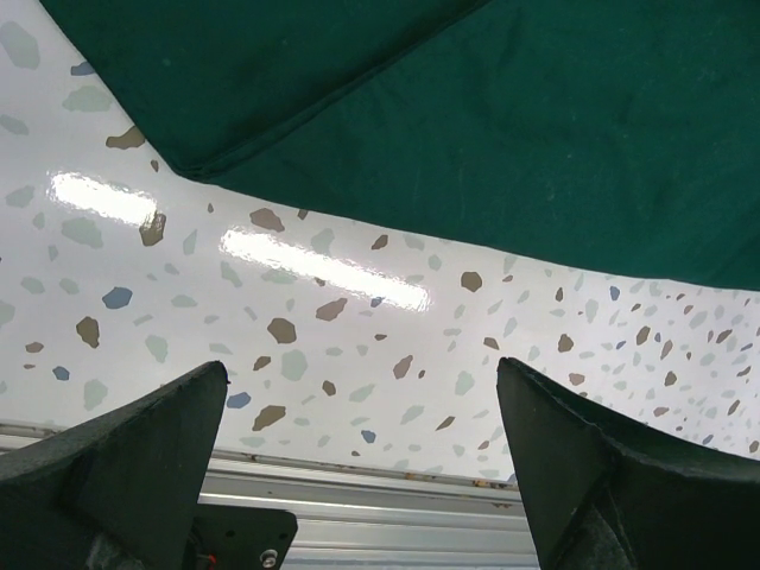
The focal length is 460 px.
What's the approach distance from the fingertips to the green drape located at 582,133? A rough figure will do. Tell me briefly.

Looks like 21 cm.

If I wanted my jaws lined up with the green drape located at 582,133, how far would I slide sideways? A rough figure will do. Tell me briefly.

Probably 14 cm to the right.

